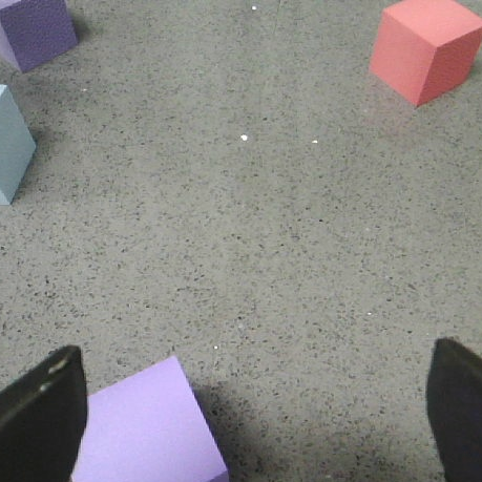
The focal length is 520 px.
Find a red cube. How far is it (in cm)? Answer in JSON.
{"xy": [430, 39], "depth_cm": 40.9}
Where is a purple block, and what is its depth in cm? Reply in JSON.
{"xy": [149, 451], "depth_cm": 22.9}
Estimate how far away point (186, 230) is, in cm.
37.1
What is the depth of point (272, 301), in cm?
34.0
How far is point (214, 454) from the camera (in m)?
0.23
